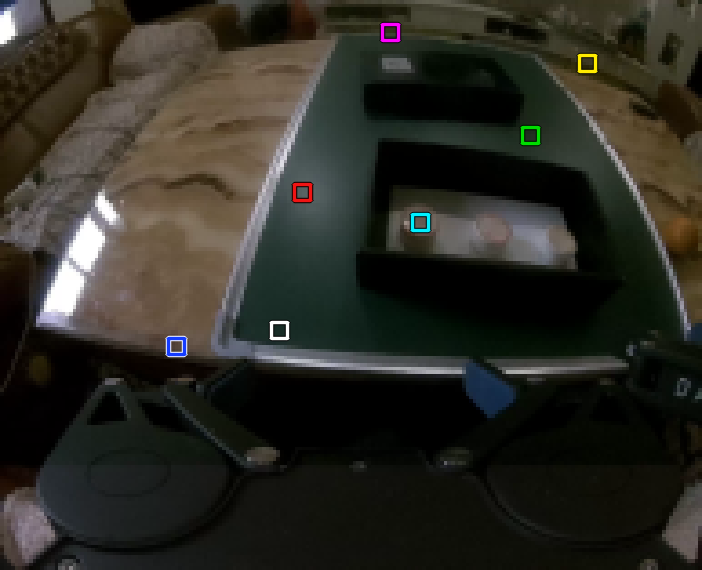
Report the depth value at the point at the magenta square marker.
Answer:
60.4 inches
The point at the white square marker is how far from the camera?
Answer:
11.3 inches
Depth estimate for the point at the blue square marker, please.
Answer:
11.5 inches
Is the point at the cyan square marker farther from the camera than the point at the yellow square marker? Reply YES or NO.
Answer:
NO
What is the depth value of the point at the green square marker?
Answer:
17.2 inches
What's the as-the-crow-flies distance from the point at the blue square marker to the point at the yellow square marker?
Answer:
98.5 inches
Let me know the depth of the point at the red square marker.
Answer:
14.7 inches
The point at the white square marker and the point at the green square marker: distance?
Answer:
18.6 inches
